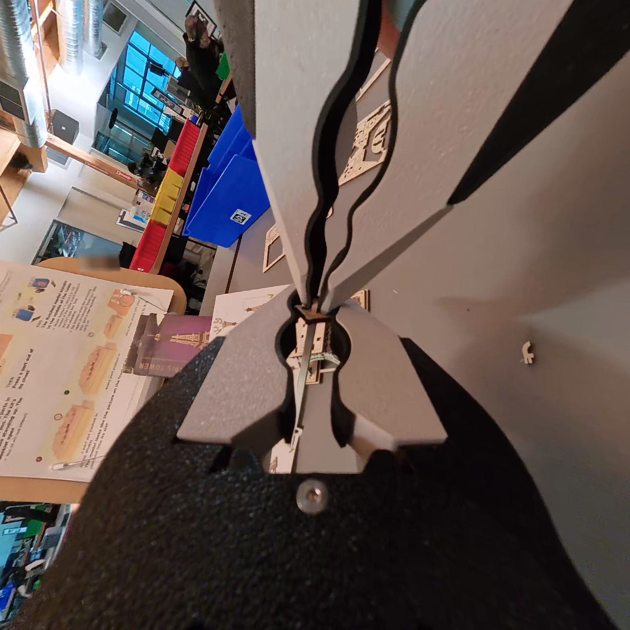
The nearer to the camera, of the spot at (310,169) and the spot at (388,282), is the spot at (310,169).
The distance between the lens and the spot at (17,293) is 402 mm.
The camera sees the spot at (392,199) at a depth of 72 mm.
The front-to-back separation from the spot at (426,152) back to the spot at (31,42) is 3311 mm.
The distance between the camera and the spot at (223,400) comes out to 73 mm.
